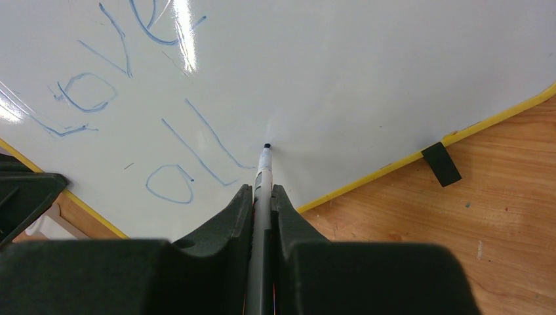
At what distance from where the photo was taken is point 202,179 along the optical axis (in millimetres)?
212

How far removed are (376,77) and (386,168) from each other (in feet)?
0.210

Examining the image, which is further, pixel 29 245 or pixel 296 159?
pixel 296 159

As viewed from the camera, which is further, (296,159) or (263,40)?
(296,159)

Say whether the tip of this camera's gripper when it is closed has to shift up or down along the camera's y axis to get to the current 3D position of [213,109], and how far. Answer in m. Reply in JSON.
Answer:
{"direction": "up", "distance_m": 0.050}

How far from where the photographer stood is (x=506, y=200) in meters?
0.178

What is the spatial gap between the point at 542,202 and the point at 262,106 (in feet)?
0.591

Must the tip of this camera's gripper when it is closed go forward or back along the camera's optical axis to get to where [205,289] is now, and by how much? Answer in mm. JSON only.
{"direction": "back", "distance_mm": 97}

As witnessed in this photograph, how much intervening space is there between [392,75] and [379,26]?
0.091 ft

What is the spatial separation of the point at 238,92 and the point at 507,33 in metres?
0.144

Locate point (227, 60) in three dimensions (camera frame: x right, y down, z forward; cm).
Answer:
(-2.8, -5.6, 16.3)

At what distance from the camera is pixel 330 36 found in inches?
5.91

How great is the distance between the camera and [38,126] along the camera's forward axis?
201 mm

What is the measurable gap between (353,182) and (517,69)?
11.1 cm

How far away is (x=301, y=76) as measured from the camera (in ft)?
0.536

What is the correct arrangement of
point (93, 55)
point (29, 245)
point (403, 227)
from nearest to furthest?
1. point (29, 245)
2. point (93, 55)
3. point (403, 227)

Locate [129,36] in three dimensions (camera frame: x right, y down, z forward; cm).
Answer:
(-8.5, -6.9, 16.2)

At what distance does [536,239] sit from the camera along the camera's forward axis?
167mm

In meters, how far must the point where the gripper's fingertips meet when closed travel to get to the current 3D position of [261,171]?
0.017

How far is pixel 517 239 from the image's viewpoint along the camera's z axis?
0.171 metres

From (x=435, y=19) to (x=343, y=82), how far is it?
0.176 feet

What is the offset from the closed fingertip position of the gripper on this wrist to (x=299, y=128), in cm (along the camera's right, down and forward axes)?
(2.1, -3.7, 3.2)

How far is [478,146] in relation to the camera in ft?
0.637

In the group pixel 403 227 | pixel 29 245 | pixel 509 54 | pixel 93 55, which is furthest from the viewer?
pixel 403 227

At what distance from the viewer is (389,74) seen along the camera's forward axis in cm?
15.7

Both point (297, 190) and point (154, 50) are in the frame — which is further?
point (297, 190)

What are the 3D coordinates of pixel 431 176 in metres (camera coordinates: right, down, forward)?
(0.113, 0.015, 0.205)
